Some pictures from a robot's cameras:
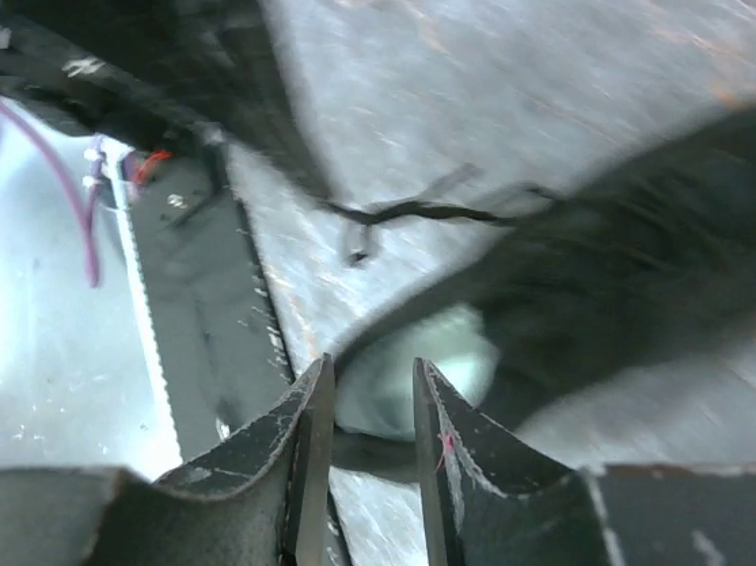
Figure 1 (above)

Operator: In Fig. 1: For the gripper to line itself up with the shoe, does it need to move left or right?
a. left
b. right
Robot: b
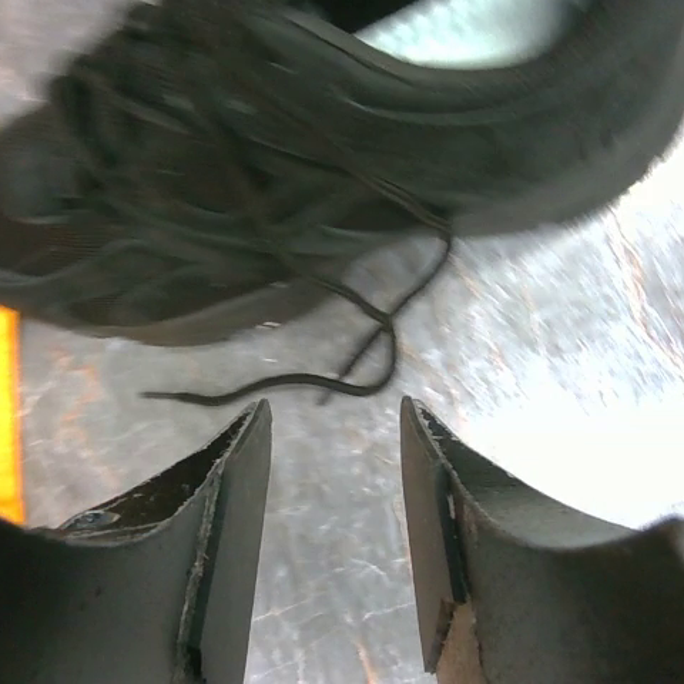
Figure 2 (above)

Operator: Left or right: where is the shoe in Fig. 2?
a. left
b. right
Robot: a
